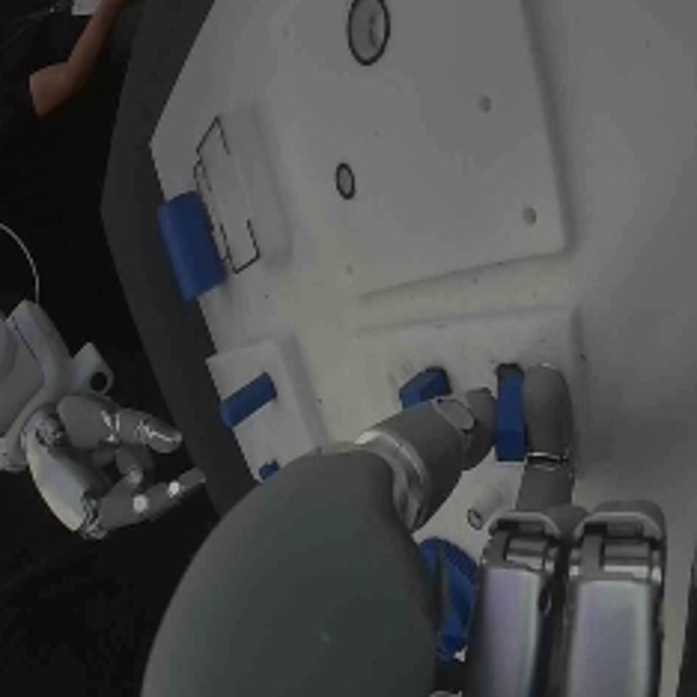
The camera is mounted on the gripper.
Q1. How far from the small blue peg at <510, 406> is point <117, 207>?
A: 112.7cm
B: 59.4cm
A1. B

Q2. Does point <230, 99> appear closer to the camera than the small blue peg at <510, 406> in this picture?
A: No
B: Yes
A2. A

Q3. How far would I have to move to get from point <230, 99> to point <504, 61> in a straight line?
A: 10.0cm
B: 59.7cm
C: 32.9cm
D: 18.1cm
A3. D

Q4. Depth to point <111, 621>, please.
A: 46.0cm
B: 68.5cm
C: 20.7cm
D: 30.9cm
A4. B

Q5. Estimate the camera's range to point <156, 397>.
A: 70.3cm
B: 41.4cm
A5. A

